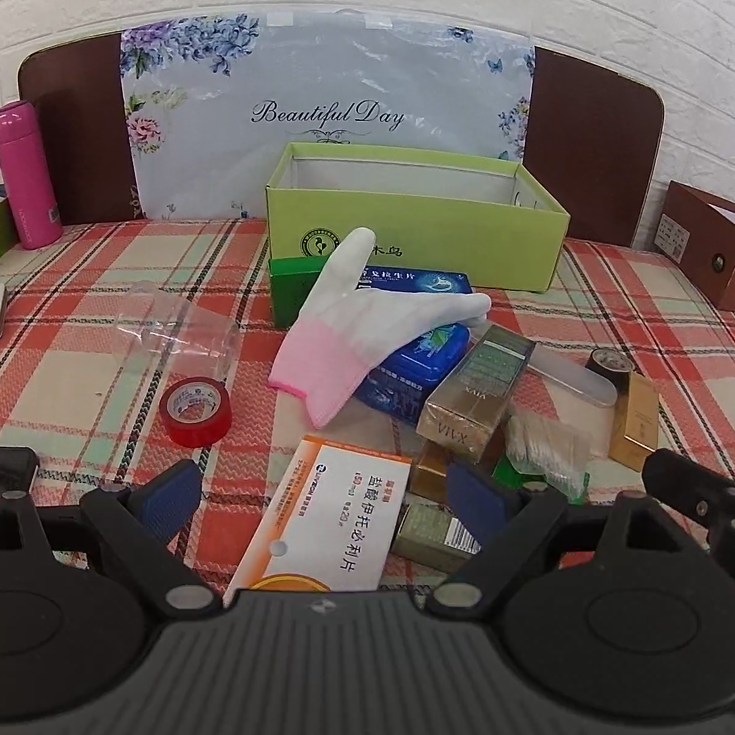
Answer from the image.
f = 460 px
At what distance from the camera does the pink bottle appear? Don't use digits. Four hundred ten millimetres.
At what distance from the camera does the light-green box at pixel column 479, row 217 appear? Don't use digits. Three hundred seventy millimetres.
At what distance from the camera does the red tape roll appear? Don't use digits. Two hundred ninety-three millimetres.
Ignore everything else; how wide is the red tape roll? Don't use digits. Forty-four millimetres.
